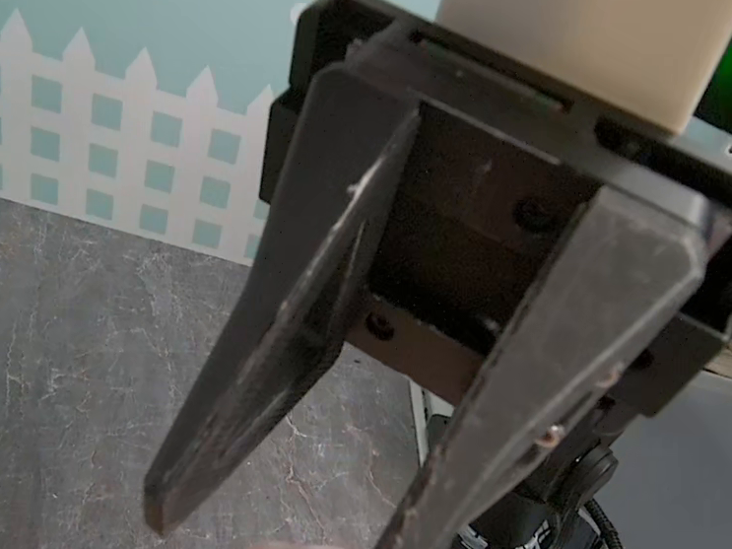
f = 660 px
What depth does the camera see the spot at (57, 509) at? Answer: 383 mm
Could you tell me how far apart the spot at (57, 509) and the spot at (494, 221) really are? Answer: 363 mm
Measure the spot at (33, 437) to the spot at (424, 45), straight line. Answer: 398 mm
